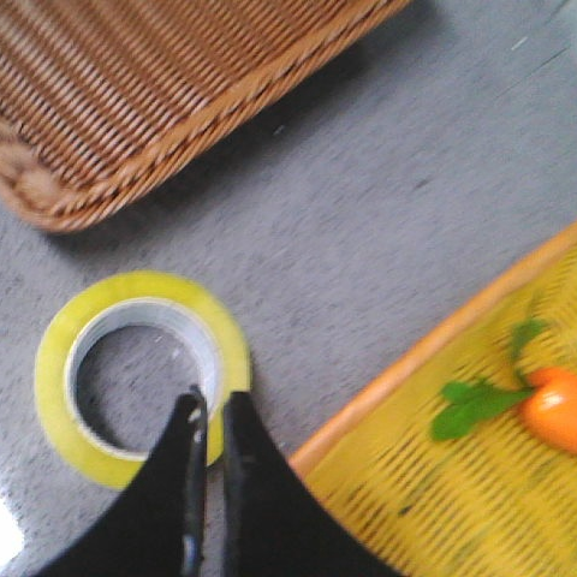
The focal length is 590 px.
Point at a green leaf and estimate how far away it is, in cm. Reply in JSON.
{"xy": [529, 329], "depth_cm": 35.4}
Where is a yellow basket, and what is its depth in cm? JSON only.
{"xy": [488, 504], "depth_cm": 35.4}
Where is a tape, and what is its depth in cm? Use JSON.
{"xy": [162, 301], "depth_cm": 31.8}
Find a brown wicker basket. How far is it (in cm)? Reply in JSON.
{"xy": [77, 102], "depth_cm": 38.1}
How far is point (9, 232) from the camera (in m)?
0.362
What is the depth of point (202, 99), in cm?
39.9
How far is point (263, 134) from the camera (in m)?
0.415
